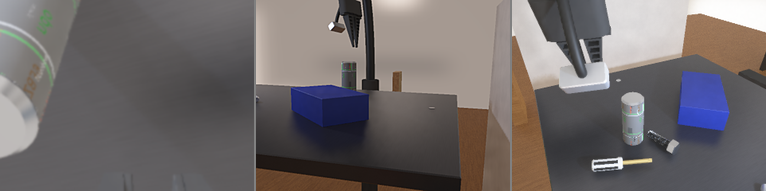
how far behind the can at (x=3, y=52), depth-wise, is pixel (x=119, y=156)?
21.9 centimeters

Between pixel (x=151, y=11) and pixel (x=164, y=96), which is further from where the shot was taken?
pixel (x=164, y=96)

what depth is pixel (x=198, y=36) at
29.6 centimeters

